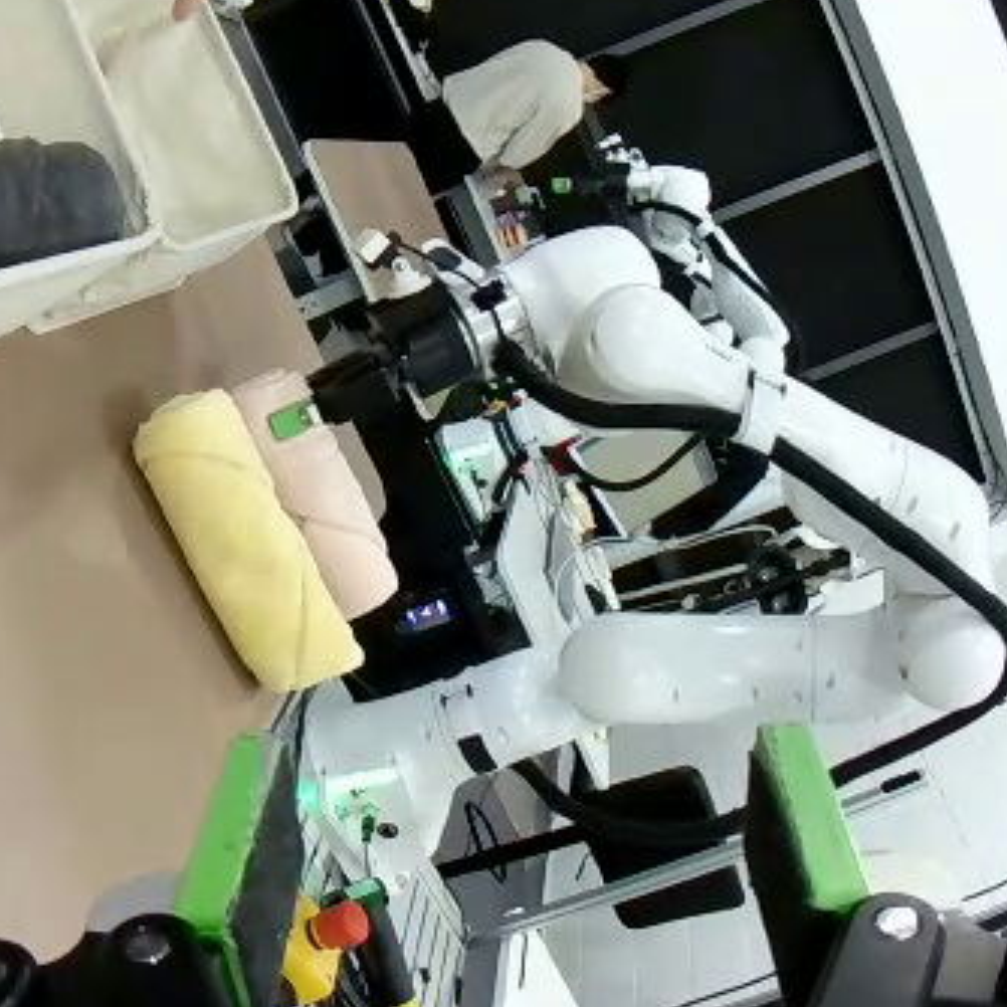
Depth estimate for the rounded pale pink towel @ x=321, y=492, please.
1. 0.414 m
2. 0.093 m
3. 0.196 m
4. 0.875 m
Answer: 4
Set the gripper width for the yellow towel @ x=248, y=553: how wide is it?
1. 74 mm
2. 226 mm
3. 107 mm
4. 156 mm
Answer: 1
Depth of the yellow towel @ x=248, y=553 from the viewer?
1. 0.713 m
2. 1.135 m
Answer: 1
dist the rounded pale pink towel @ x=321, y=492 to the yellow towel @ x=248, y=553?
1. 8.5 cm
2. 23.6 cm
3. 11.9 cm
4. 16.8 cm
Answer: 4
